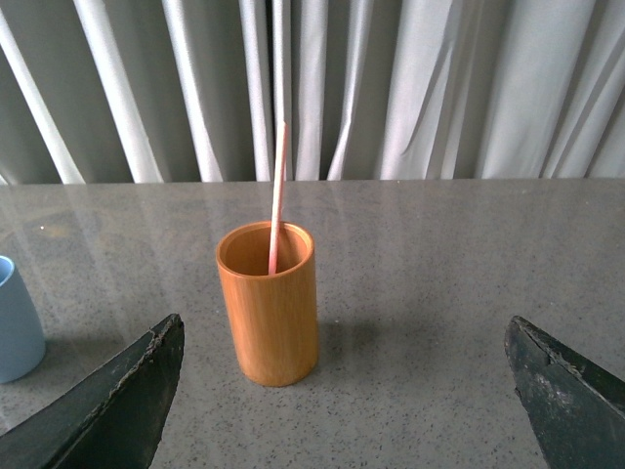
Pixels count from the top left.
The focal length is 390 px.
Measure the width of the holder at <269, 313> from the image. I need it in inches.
approximately 2.9 in
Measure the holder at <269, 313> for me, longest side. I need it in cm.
approximately 14.9 cm
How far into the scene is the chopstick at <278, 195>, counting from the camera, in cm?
approximately 34.0 cm
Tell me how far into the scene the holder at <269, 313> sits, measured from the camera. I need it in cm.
approximately 30.4 cm
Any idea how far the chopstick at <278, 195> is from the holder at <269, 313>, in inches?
approximately 4.0 in
